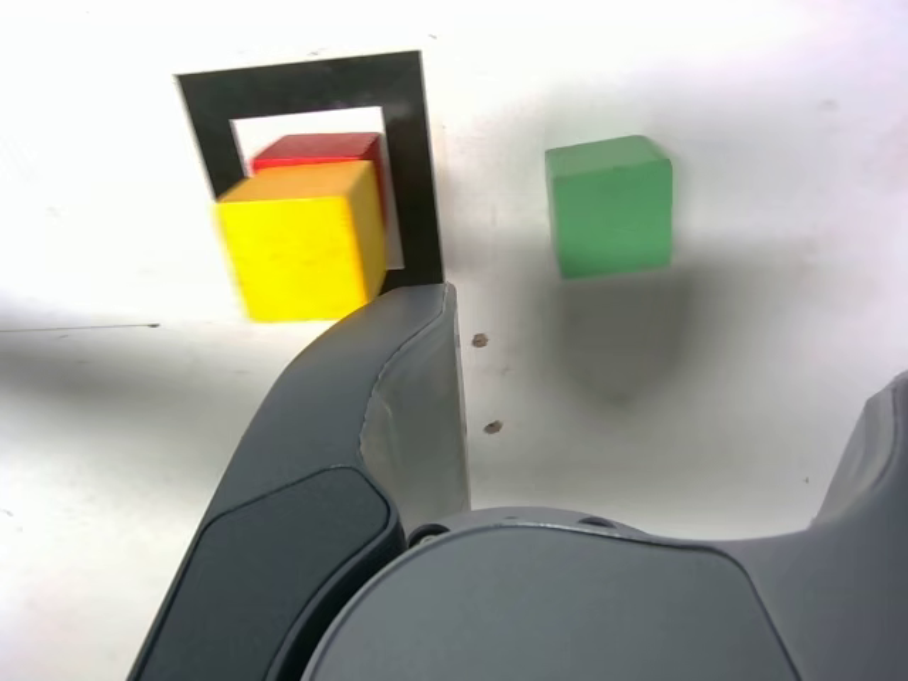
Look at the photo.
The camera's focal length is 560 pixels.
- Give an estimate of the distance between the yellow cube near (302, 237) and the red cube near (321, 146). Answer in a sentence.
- The Euclidean distance from the yellow cube near (302, 237) to the red cube near (321, 146) measures 5.9 centimetres.
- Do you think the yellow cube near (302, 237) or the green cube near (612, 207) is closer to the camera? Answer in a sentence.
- Of the two, the yellow cube near (302, 237) and the green cube near (612, 207), the one nearest the camera is the yellow cube.
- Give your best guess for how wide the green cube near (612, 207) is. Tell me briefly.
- In reality, the green cube near (612, 207) is 4.2 centimetres wide.
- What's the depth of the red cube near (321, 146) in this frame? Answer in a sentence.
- The camera is separated from the red cube near (321, 146) by 20.5 centimetres.
